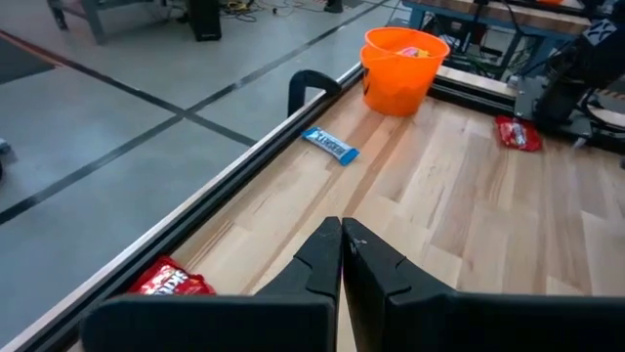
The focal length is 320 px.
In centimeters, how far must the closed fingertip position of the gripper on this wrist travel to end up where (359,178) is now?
34.1

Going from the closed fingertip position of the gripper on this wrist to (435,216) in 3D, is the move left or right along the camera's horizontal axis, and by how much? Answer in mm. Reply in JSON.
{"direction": "right", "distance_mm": 144}

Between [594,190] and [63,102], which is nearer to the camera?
[594,190]

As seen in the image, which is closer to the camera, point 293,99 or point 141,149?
point 293,99

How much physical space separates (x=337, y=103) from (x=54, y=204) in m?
1.542

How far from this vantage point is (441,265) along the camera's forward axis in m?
0.350

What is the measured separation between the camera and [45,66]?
243.9cm

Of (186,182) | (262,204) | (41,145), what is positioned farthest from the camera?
(41,145)

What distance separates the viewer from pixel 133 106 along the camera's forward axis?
7.015ft

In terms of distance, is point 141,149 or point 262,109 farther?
point 262,109

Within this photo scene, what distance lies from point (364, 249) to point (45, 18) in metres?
4.387

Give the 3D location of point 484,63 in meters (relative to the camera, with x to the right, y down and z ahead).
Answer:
(1.351, -0.916, 2.489)

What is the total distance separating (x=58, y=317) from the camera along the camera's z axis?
10.38 inches

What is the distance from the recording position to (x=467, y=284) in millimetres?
334

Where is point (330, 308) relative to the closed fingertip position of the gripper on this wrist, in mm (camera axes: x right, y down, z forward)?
(-8, -4, -74)

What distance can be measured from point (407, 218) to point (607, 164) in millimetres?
397

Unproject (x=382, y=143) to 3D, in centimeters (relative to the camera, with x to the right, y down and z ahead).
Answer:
(11.0, -5.7, 51.5)

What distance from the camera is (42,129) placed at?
1864mm

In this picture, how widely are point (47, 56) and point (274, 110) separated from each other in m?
2.005

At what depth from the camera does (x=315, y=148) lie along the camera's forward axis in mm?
488

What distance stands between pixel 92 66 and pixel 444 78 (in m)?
2.837

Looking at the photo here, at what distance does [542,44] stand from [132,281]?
1782 mm

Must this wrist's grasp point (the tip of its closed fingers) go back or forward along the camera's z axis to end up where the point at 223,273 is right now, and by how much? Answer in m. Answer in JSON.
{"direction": "forward", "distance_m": 0.211}

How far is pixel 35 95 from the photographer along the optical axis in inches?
84.17

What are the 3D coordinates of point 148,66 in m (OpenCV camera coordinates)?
(-1.368, -0.929, 2.593)

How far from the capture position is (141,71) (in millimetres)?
2510

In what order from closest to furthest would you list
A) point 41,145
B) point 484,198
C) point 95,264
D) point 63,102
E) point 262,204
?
point 262,204 → point 484,198 → point 95,264 → point 41,145 → point 63,102
